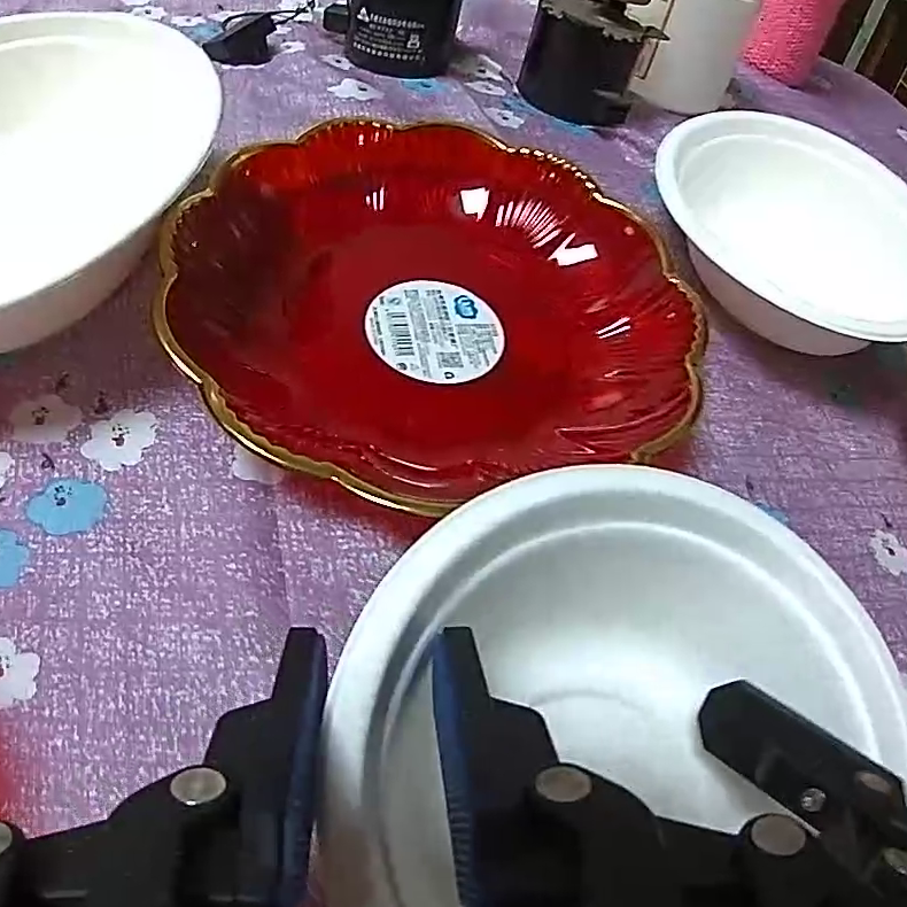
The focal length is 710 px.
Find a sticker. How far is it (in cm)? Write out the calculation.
Position in the image: (429, 311)
Endpoints: (365, 332), (504, 332)
Size in pixels = 504 - 365 = 139 px
Actual size ≈ 4.5 cm
Depth = focal length · actual size / size in pixels = 710 · 4.5 / 139 = 23.0 cm
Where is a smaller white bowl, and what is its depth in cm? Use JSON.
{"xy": [797, 231], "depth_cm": 26.3}
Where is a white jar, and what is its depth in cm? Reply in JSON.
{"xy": [699, 7], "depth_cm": 29.3}
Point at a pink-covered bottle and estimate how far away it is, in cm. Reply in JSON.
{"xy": [803, 1], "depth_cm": 36.7}
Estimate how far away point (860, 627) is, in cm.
13.3
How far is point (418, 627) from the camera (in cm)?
12.4
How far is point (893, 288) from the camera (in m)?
0.224
